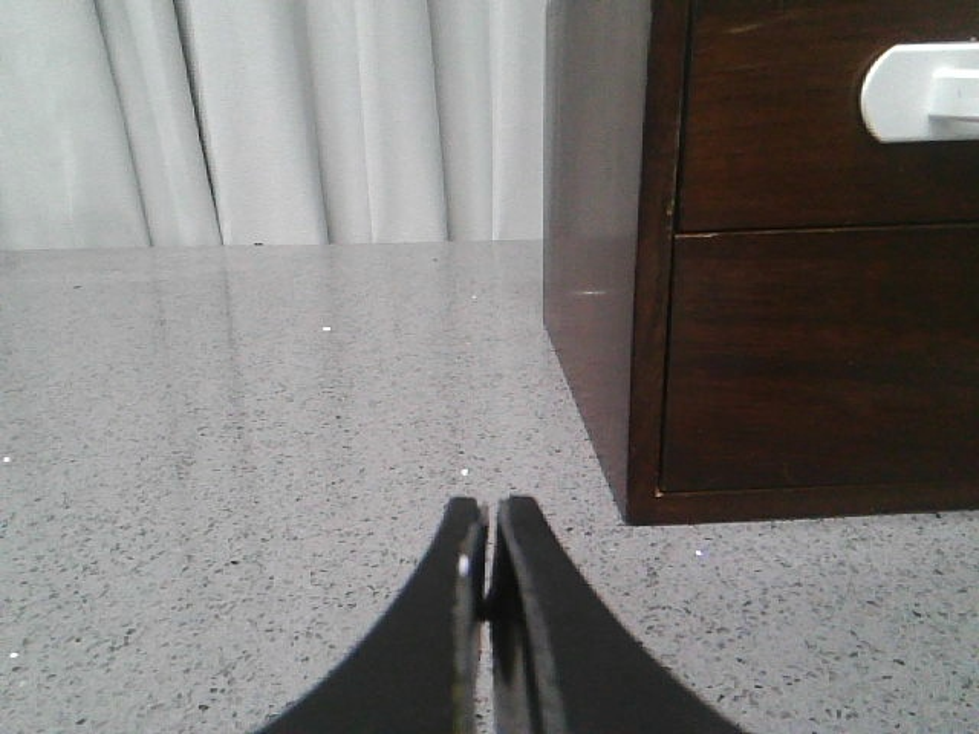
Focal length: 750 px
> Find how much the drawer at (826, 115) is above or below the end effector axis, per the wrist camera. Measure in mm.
Up by 52 mm.
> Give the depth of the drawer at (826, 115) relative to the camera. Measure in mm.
About 247 mm.
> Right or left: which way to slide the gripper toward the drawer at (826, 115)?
Right.
